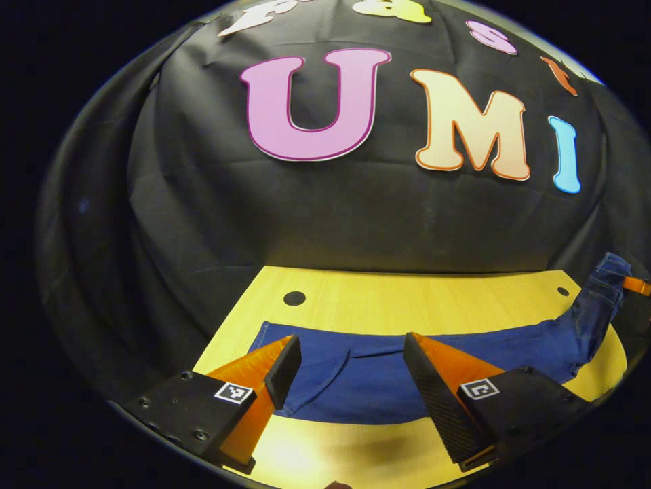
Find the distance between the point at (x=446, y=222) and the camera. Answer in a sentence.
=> It's roughly 46.2 centimetres from the lens.
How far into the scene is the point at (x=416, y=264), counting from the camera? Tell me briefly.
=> 55.1 centimetres.
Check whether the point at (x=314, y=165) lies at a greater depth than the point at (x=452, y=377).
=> yes
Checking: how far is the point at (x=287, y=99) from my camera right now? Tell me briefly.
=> About 35.9 centimetres from the camera.
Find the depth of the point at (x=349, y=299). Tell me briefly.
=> Maybe 50.0 centimetres.
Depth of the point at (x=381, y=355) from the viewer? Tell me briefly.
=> 34.2 centimetres, roughly.
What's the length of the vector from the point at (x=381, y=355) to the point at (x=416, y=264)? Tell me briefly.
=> Around 30.8 centimetres.
